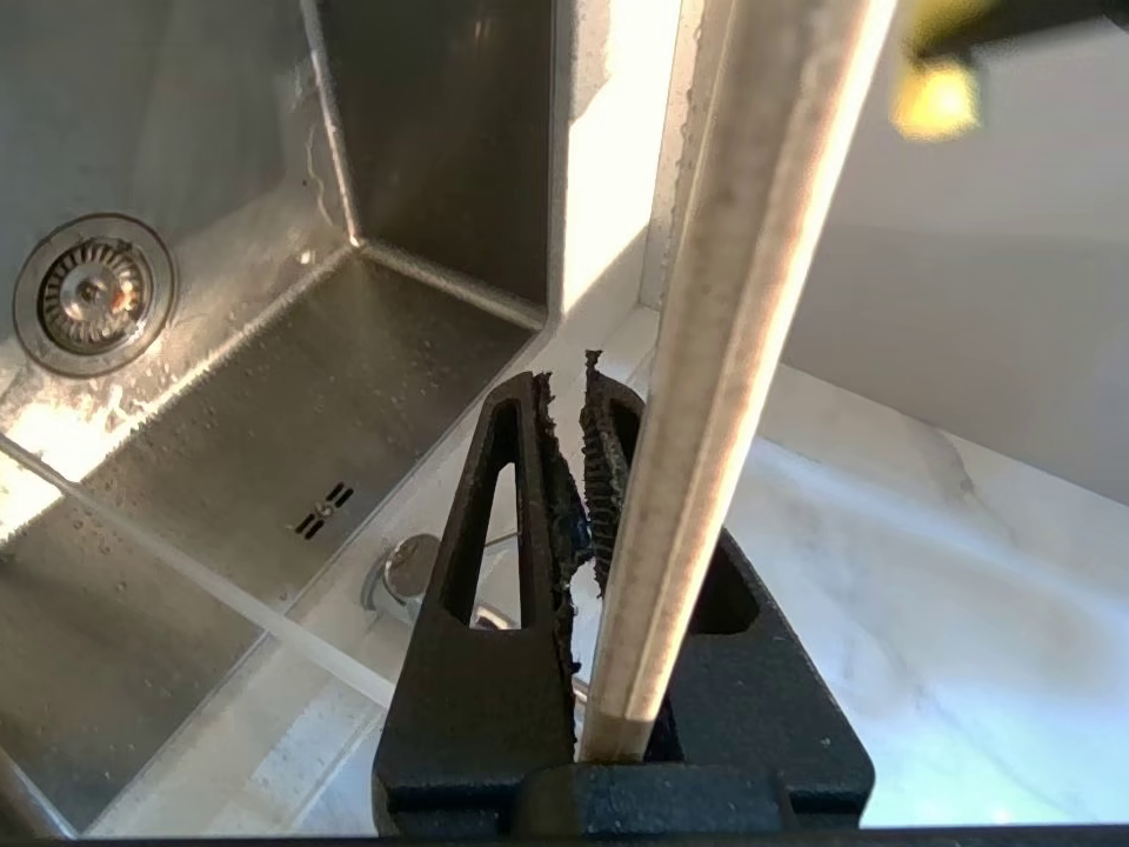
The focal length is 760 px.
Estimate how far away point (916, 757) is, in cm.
52.6
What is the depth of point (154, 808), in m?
0.444
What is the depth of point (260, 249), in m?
0.613
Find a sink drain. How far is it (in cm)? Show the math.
Position in the image: (93, 298)
Endpoints: (14, 295), (173, 295)
Size in the image = 173 - 14 = 159 px
True size ≈ 10.8 cm
Depth = focal length * true size / size in the image = 760 * 10.8 / 159 = 51.6 cm
